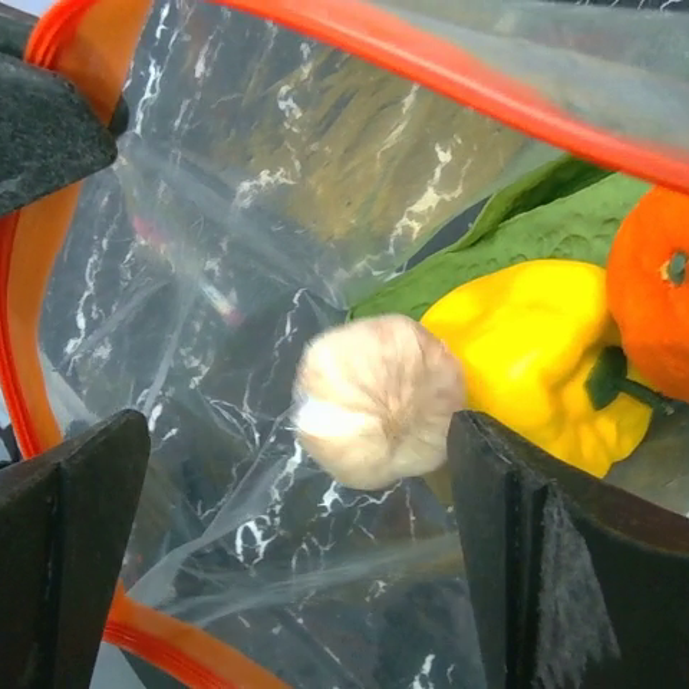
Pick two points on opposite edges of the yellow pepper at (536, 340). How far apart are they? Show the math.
Real span ≈ 7.6 cm
Endpoints: (498, 271), (608, 469)
Apparent span = √((608 - 498)² + (469 - 271)²) = 227 px
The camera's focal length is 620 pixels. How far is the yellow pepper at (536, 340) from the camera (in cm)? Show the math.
Distance from the camera = focal length × real span / apparent span = 620 × 7.6 / 227 = 20.8 cm
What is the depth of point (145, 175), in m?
0.495
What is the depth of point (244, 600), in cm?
39.2
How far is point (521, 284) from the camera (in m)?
0.204
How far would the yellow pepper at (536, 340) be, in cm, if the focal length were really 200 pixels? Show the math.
Distance from the camera = focal length × real span / apparent span = 200 × 7.6 / 227 = 6.7 cm
